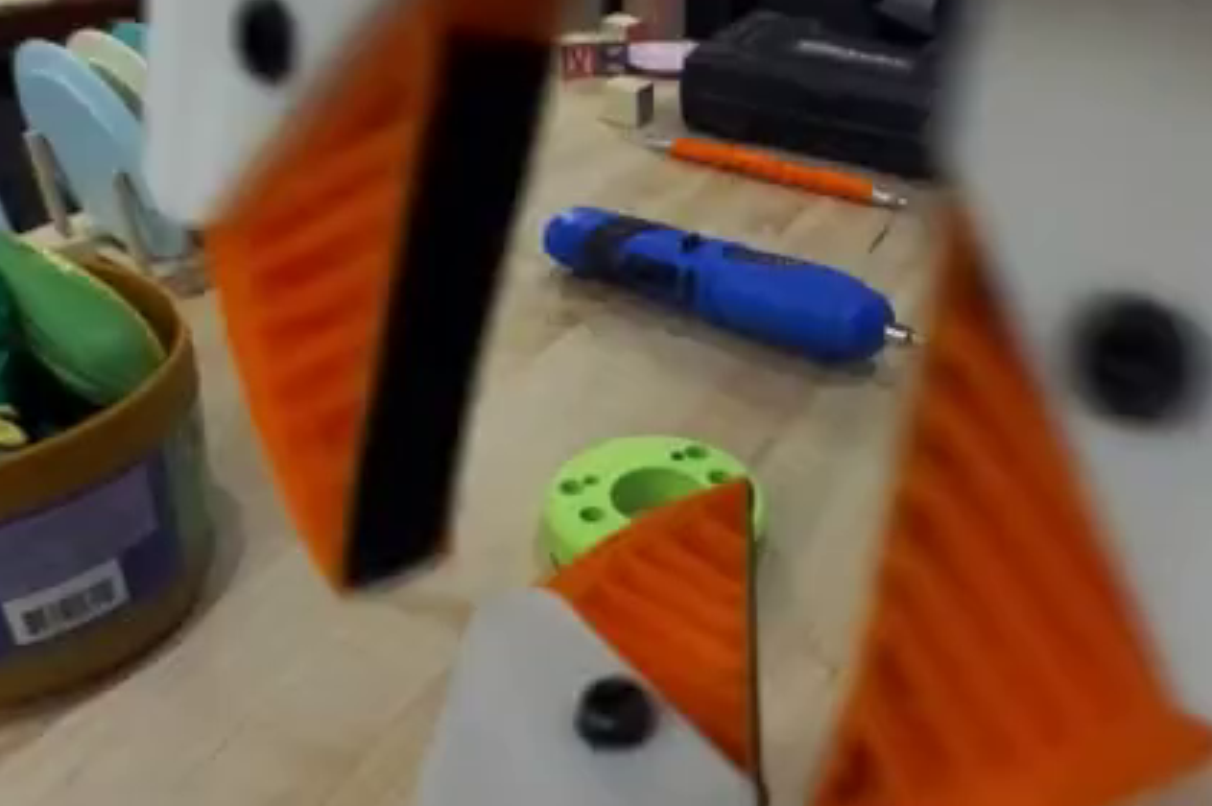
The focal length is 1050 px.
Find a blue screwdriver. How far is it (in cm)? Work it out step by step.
Position in the image: (793, 303)
Edges: (718, 323), (742, 246)
Apparent size = √((742 − 718)² + (323 − 246)²) = 81 px
True size ≈ 4.3 cm
Depth = focal length × true size / apparent size = 1050 × 4.3 / 81 = 55.7 cm
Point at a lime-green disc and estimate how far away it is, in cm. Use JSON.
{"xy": [646, 473], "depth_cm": 43.6}
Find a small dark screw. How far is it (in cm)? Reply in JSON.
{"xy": [614, 721], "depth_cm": 10.8}
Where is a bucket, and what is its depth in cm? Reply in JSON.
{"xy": [24, 559], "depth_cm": 29.9}
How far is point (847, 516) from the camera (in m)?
0.452
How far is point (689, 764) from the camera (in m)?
0.110
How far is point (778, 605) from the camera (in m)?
0.404
